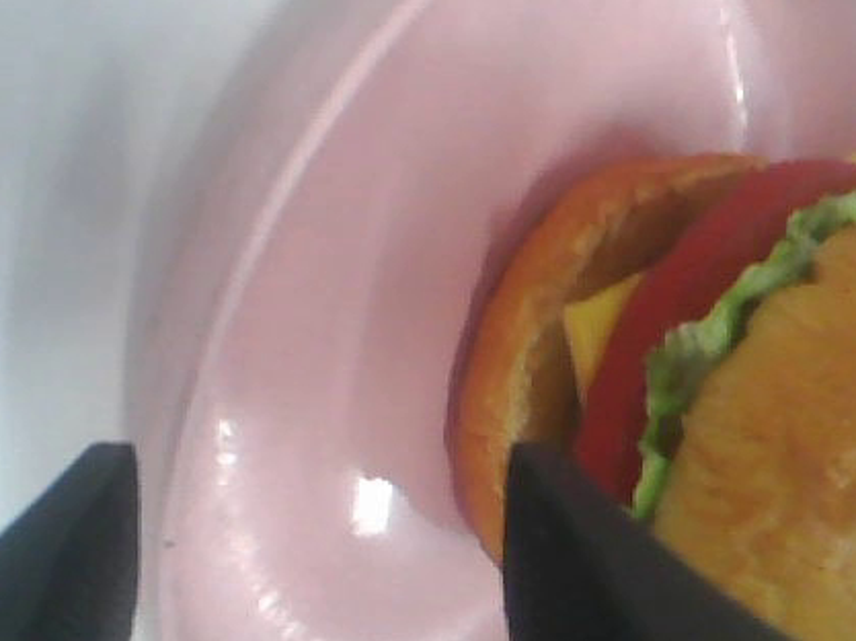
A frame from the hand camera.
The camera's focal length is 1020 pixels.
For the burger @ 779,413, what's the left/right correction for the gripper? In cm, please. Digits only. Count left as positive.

-7.0

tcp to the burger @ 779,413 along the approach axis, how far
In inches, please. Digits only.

1.4

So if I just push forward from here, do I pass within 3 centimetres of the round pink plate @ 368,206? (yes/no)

yes

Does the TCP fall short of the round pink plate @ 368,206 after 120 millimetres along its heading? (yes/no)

no

